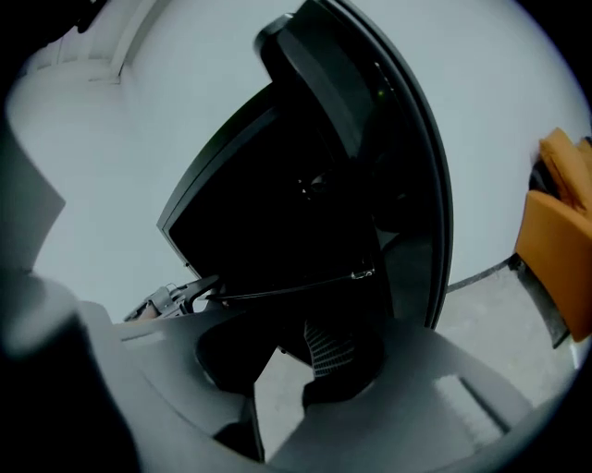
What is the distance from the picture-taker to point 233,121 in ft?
0.345

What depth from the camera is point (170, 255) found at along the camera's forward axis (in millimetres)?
646

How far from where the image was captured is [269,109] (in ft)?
0.310

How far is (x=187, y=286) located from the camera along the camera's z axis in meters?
0.193

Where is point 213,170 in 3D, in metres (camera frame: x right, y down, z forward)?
(-0.095, -0.072, 0.138)

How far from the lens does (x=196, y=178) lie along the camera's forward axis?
14.7 centimetres

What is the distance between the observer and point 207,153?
12.7 centimetres

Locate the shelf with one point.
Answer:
(296, 287)

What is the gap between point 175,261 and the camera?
0.659 meters

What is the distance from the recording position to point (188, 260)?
248 millimetres
